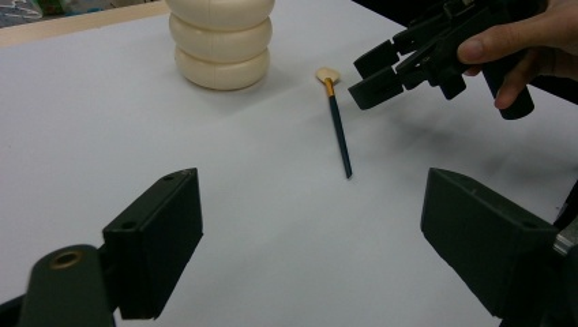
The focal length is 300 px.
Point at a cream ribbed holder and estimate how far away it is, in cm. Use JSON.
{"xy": [221, 29], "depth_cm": 26.3}
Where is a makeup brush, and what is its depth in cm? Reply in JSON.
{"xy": [327, 75], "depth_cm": 35.2}
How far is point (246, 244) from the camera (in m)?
0.207
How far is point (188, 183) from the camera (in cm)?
8.9
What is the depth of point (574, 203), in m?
0.274
